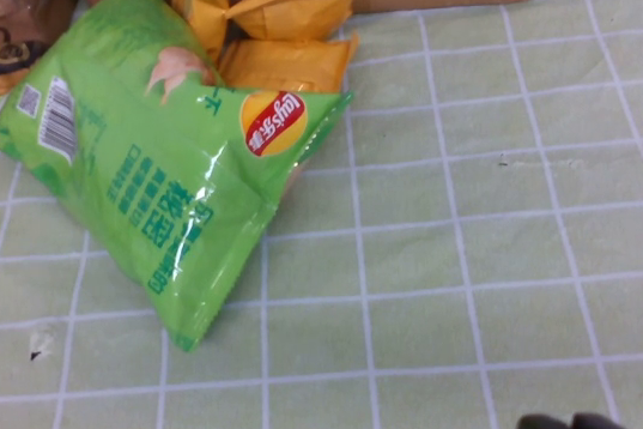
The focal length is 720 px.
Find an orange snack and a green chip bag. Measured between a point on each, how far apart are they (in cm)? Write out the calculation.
Orange snack: pixel (287, 8), depth ≈ 39.3 cm
Green chip bag: pixel (174, 164), depth ≈ 32.5 cm
Offset across the image ≈ 10.7 cm
Depth offset = 39.3 - 32.5 = 6.8 cm
Total distance = √(offset across the image² + depth offset²) = √(10.7² + 6.8²) = 12.7 cm
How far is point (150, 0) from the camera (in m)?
0.39
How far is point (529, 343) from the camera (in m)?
0.33
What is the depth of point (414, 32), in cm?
44.5
